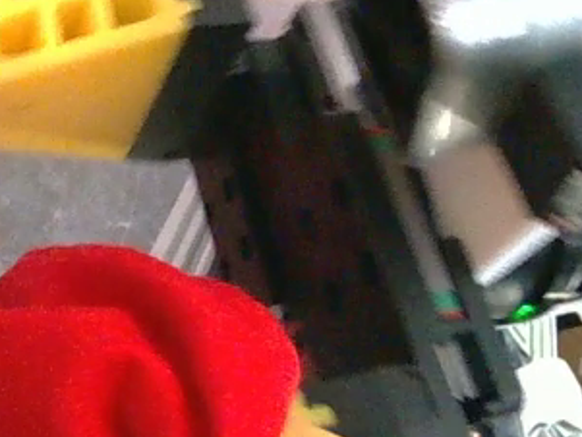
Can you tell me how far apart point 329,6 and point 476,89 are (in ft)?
0.23

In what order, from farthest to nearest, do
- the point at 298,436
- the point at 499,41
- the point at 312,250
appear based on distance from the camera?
the point at 312,250, the point at 499,41, the point at 298,436

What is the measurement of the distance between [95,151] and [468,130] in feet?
0.33

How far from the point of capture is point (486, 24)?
102 mm

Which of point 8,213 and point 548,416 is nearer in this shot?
point 8,213

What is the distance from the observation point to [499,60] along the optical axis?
106mm

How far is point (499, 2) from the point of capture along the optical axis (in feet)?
0.33

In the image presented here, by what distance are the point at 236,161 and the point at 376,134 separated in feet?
0.15

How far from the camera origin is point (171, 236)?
0.55 metres

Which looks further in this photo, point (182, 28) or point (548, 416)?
point (548, 416)

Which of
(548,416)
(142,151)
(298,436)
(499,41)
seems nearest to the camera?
(298,436)

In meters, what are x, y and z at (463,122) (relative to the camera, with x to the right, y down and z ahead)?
(0.028, -0.016, 0.127)

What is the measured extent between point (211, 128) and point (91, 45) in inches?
2.05

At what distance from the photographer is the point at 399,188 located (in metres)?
0.16

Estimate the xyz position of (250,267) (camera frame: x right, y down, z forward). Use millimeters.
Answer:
(-10, 12, 188)

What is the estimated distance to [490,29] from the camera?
0.335ft

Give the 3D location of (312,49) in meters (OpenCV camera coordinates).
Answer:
(0.005, -0.039, 0.174)

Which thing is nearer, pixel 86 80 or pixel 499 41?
pixel 499 41

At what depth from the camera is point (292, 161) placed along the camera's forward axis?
171 millimetres

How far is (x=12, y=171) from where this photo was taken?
1.484 feet

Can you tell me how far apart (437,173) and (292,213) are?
0.03 metres

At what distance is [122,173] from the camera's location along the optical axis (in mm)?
529

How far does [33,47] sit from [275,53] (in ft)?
0.20
